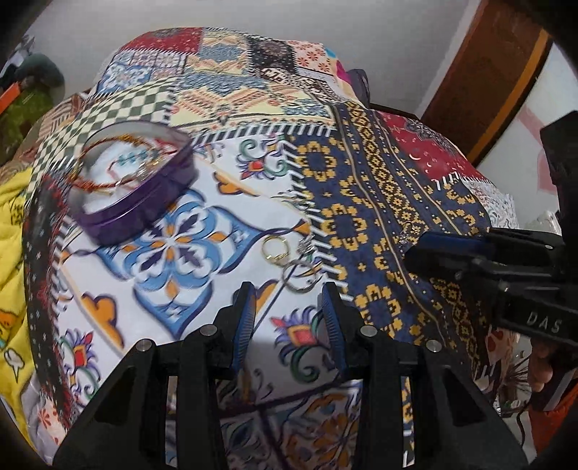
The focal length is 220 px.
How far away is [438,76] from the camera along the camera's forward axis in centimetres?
132.5

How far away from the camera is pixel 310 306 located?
0.127 m

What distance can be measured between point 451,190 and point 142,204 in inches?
10.76

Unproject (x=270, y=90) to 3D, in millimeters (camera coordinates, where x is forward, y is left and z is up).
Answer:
(223, 23, 167)

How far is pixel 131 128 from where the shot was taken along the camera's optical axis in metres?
0.131

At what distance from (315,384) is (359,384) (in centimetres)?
2.7

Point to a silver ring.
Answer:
[299, 278]

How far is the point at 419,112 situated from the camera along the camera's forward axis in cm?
170.4

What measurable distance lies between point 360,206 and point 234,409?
0.173 m

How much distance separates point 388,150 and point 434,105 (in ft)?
6.723

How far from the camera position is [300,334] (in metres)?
0.116

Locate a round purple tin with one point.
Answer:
[144,202]

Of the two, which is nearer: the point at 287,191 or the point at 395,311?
the point at 395,311

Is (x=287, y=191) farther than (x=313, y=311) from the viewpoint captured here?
Yes

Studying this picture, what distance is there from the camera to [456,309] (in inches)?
5.40

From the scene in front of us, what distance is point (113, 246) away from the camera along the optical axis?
0.112 meters

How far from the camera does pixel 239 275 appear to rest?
0.418ft

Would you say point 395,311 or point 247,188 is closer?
point 395,311

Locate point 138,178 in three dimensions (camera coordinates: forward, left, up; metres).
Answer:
(0.119, 0.101, 0.036)
